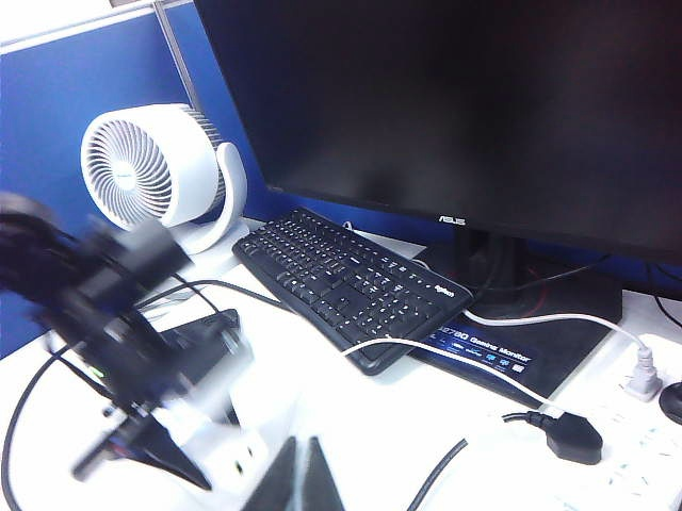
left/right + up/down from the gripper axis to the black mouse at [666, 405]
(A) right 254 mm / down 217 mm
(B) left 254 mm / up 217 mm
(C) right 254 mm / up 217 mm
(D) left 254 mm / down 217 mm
A

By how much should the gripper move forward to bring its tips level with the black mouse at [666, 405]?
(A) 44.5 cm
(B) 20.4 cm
B

